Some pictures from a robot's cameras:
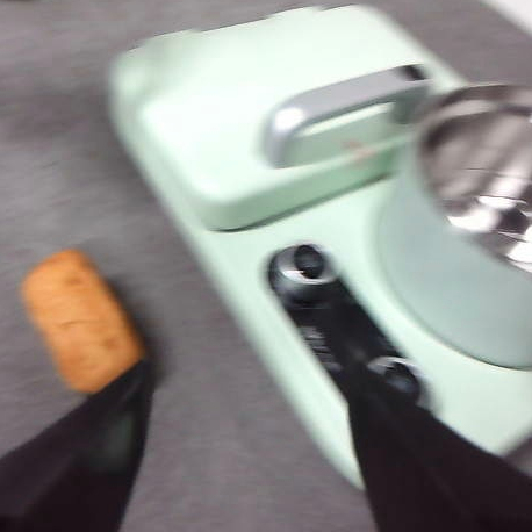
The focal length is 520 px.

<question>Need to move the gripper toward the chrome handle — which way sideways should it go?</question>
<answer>right</answer>
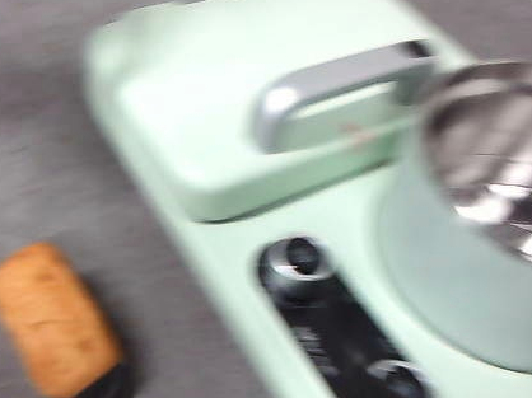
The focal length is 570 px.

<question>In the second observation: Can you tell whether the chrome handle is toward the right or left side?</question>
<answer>right</answer>
